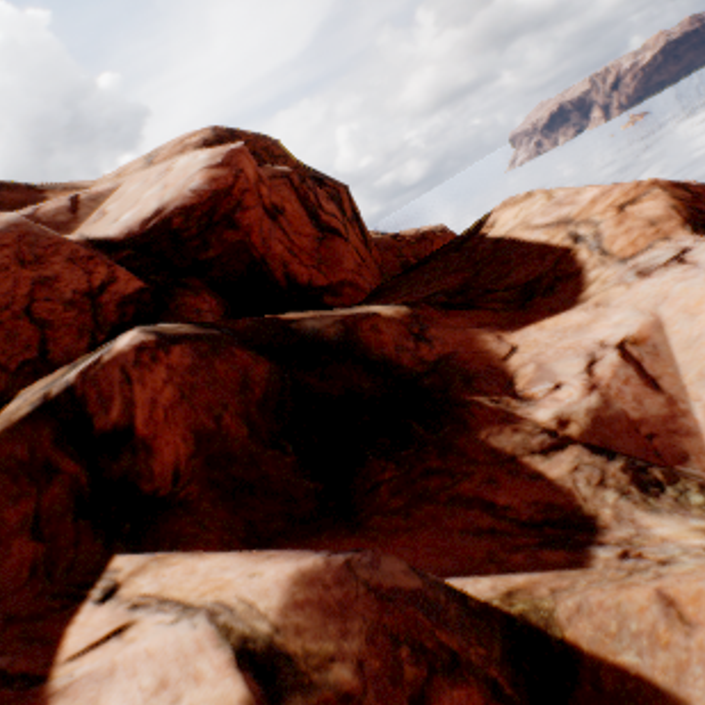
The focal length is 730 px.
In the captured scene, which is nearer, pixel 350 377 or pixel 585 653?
pixel 585 653

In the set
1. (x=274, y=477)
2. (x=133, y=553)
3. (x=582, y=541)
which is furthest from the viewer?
(x=274, y=477)

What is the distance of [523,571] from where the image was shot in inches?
329

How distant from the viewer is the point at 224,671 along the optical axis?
616cm

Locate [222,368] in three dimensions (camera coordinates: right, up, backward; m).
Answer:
(-1.99, -0.17, -11.50)

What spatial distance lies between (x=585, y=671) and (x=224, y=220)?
43.5ft

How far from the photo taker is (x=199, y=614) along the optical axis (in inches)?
268

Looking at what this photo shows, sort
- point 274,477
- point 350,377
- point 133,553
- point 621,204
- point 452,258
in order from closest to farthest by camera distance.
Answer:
point 133,553 → point 274,477 → point 350,377 → point 621,204 → point 452,258

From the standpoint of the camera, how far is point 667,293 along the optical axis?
537 inches

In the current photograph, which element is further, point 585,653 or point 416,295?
point 416,295

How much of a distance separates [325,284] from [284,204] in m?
2.94

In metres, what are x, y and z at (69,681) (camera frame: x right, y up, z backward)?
(-2.30, -2.63, -6.50)

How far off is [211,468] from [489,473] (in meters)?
4.02

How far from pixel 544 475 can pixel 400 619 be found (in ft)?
14.1

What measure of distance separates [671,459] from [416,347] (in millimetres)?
5206

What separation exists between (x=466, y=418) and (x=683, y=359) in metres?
3.96

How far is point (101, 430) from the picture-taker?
33.4 ft

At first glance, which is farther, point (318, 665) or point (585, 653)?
point (585, 653)

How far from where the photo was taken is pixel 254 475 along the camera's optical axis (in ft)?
36.1

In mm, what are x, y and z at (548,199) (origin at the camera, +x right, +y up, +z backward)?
(5505, 4342, -19808)

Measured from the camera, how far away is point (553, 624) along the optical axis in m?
7.38

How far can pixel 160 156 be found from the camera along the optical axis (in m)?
24.7

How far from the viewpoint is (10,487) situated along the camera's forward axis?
9912mm
